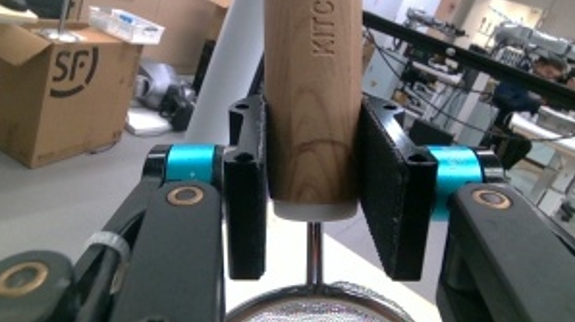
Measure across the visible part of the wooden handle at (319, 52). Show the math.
Actual span ≈ 2.3 cm
Endpoints: (265, 52), (359, 52)
Span in the image = 359 − 265 = 94 px
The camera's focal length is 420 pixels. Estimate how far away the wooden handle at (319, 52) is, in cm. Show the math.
Depth = focal length × actual span ÷ span in the image = 420 × 2.3 ÷ 94 = 10.3 cm
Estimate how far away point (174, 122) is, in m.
2.42
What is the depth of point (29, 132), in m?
1.61
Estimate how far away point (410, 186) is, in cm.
7.7
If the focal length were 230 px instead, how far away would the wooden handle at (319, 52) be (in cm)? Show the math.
Depth = focal length × actual span ÷ span in the image = 230 × 2.3 ÷ 94 = 5.6 cm
